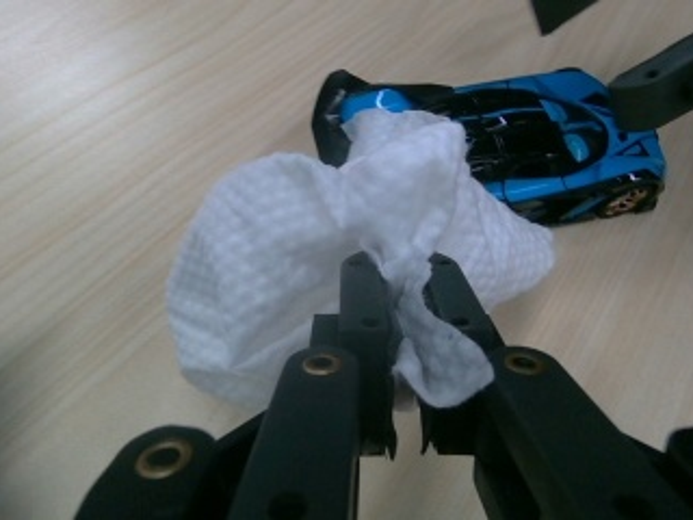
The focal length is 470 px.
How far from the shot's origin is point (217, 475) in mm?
57

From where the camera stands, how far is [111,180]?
18.9 cm

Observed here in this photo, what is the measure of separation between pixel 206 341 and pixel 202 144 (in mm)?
114

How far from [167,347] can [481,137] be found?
134 mm

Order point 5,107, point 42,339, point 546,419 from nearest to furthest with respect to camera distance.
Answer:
point 546,419
point 42,339
point 5,107

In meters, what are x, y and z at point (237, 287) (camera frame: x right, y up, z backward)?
(-0.024, -0.006, -0.103)

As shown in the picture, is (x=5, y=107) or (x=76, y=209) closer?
(x=76, y=209)

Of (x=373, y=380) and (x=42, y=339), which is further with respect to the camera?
(x=42, y=339)

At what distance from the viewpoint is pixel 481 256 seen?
4.53 inches

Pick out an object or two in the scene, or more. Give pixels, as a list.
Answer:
- wipe [323, 250]

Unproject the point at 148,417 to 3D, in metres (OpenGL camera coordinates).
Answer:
(-0.061, -0.049, -0.146)

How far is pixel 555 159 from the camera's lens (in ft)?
0.584

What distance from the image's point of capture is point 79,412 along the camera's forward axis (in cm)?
14.5

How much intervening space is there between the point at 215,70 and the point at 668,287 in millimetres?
220

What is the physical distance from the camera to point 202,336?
0.117 m

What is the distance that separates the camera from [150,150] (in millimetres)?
199

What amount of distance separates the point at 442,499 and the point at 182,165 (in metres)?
0.157

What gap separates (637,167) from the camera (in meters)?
0.181
